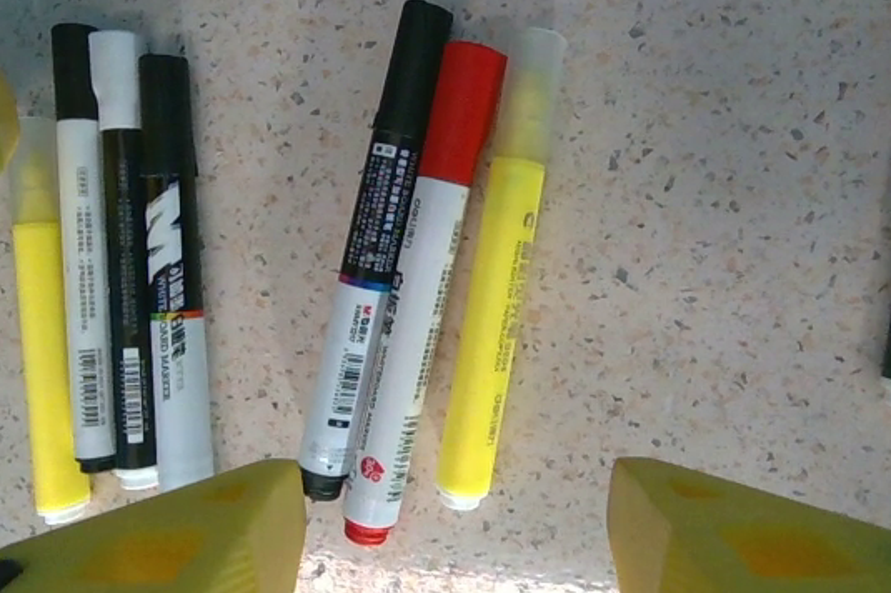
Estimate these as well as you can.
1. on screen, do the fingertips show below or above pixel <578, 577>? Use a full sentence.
In the photo, the fingertips are above pixel <578, 577>.
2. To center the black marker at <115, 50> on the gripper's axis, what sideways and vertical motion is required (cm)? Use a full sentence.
To aim the arm at the black marker at <115, 50>, jog it 10.5 centimetres left and 3.9 centimetres up.
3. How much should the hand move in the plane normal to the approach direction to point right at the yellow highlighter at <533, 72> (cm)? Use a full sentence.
The alignment correction needed for the yellow highlighter at <533, 72> in the gripper frame is 2.2 centimetres right and 3.7 centimetres up.
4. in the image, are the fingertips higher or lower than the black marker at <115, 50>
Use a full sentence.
In the image, the fingertips appear lower than the black marker at <115, 50>.
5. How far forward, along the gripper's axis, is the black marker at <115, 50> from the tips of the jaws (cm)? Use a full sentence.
The forward distance from the fingertips along the gripper's pointing direction to the black marker at <115, 50> is 14.0 centimetres.
